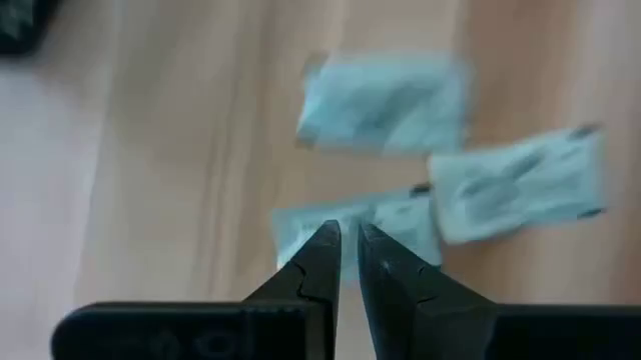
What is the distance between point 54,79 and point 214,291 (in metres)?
0.109

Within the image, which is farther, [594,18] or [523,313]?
[594,18]

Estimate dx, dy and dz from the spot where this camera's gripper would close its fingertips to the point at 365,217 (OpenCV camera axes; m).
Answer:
(0.006, -0.006, 0.014)

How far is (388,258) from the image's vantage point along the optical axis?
0.079 m

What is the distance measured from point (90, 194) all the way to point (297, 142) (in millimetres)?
88

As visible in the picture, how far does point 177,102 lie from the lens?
0.422ft

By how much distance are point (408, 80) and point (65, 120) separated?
0.454 ft

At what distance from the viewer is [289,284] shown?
6.5 cm

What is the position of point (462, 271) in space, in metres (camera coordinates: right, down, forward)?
(0.052, 0.033, 0.121)

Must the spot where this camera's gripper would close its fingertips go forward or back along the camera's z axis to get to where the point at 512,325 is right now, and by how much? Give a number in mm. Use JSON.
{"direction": "back", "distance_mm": 74}

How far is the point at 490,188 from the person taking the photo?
0.119 metres

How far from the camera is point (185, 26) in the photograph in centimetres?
12.8

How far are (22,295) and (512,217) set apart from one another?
0.647ft

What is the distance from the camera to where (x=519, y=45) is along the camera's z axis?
0.393 ft

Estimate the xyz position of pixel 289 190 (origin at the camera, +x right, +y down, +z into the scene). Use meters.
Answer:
(-0.013, 0.003, 0.125)

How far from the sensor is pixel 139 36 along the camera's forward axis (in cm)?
13.0

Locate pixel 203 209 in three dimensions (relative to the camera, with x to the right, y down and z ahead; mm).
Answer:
(-47, 10, 128)

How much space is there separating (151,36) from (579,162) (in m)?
0.171

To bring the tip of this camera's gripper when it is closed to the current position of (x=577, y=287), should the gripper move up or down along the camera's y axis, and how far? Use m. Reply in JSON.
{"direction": "down", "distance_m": 0.019}

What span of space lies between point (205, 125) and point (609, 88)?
0.498 feet

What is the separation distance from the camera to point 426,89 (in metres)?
0.120

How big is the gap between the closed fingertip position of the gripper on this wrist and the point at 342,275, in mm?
22

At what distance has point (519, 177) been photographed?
0.118m
